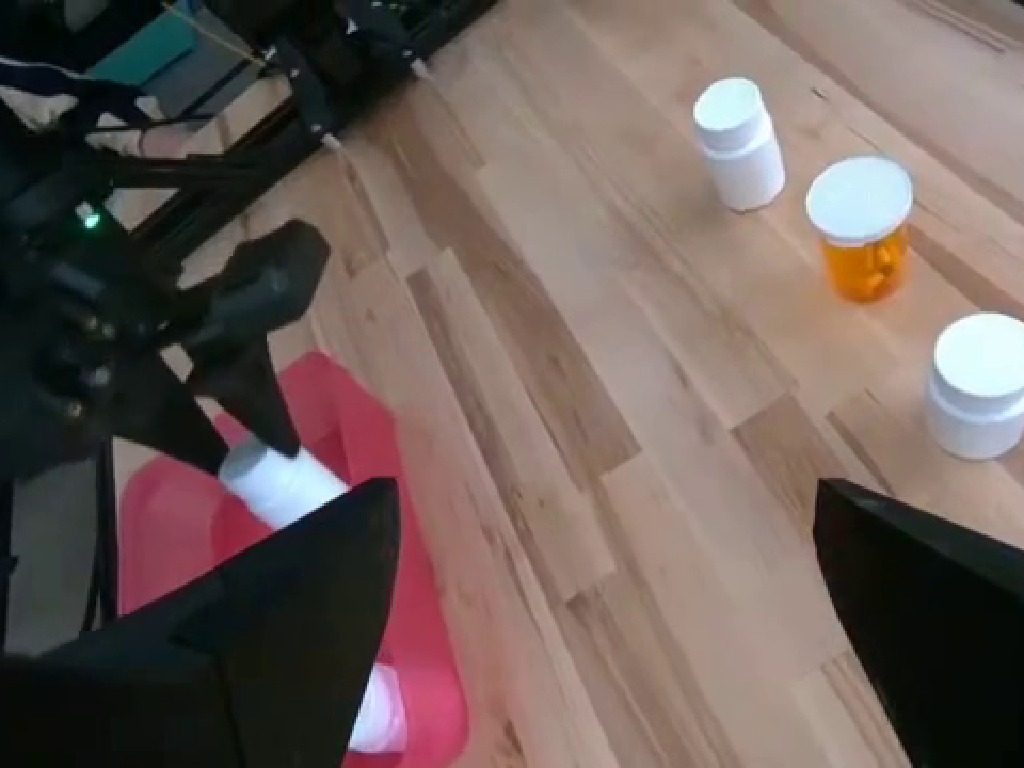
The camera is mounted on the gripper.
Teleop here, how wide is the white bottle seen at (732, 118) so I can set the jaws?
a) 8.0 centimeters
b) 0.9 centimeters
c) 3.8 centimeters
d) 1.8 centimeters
c
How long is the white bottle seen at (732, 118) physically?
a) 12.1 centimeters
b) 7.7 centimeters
b
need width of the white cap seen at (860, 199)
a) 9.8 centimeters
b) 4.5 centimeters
b
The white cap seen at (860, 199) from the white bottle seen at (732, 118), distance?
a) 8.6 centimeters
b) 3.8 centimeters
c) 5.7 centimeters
a
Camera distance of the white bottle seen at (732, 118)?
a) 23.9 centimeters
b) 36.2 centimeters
b
